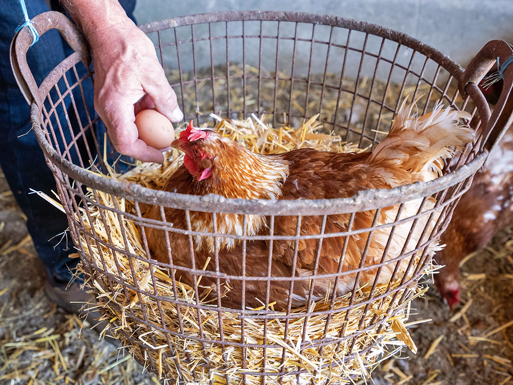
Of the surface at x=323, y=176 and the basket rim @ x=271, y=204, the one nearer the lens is the basket rim @ x=271, y=204.
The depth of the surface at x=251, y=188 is 76.4 cm.
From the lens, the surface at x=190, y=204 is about 53.1 cm away.
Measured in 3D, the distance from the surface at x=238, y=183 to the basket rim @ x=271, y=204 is 23.9 cm.
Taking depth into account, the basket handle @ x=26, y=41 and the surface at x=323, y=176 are 41.9 cm apart.
